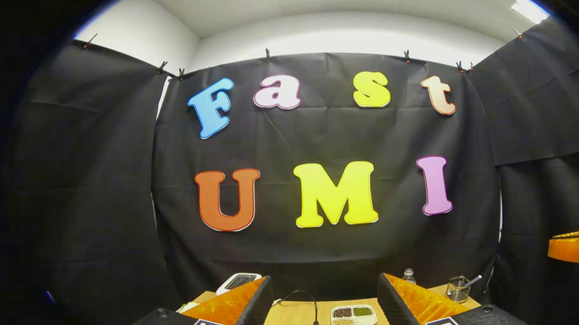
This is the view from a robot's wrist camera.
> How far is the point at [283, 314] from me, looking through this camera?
55 cm
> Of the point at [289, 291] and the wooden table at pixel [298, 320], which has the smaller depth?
the wooden table at pixel [298, 320]
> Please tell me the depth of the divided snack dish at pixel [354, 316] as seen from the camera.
47 cm
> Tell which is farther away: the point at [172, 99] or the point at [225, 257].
the point at [172, 99]
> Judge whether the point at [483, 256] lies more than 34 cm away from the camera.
yep
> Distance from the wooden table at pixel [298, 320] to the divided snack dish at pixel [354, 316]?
19 cm
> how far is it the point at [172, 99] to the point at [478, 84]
174 cm
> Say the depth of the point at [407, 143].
78 cm
